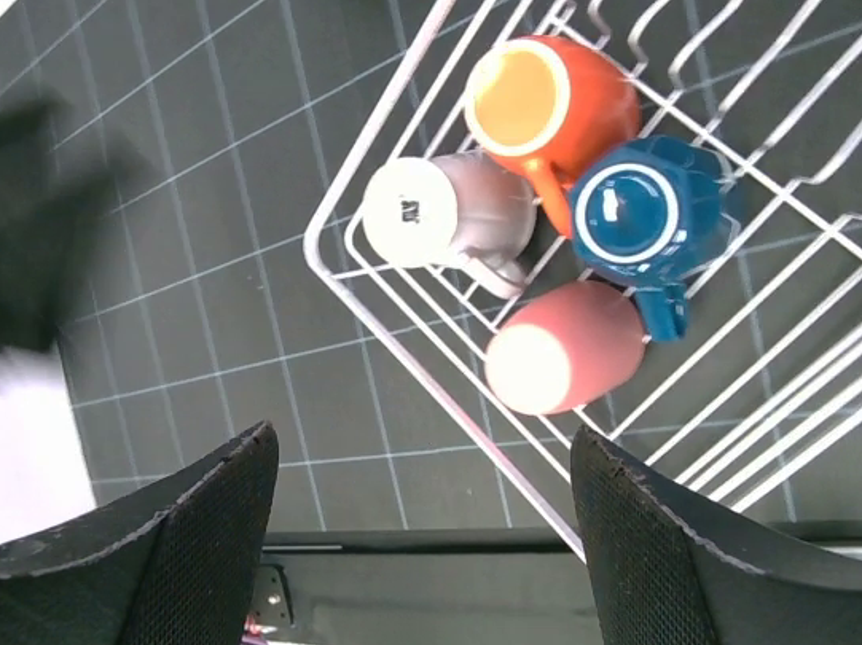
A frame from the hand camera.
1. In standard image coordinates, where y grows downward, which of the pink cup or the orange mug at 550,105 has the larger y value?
the pink cup
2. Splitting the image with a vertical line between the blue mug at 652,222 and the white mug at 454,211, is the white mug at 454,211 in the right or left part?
left
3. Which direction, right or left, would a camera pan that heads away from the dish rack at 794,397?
left
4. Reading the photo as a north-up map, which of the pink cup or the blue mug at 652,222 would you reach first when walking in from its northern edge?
the blue mug
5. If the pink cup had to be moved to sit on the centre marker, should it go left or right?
left
